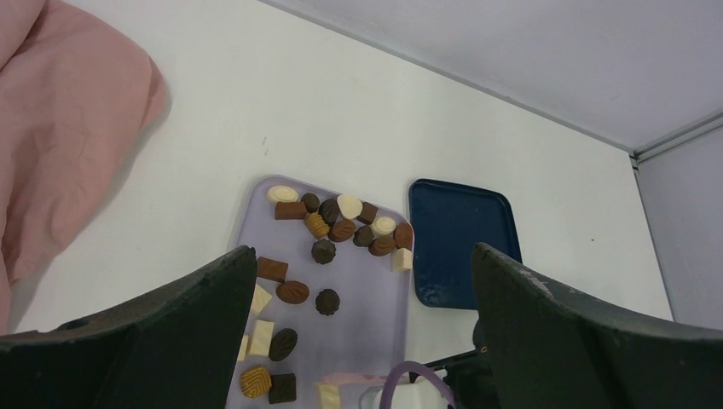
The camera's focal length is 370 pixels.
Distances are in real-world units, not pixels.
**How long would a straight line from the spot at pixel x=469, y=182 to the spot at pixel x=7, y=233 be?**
55.1 cm

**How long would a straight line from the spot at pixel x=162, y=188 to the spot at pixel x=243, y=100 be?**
15.9 cm

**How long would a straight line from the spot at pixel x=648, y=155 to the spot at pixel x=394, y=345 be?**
80.1 cm

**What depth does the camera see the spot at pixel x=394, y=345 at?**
44.1 cm

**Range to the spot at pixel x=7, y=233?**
30.4 cm

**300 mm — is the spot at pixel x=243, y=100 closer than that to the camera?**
No

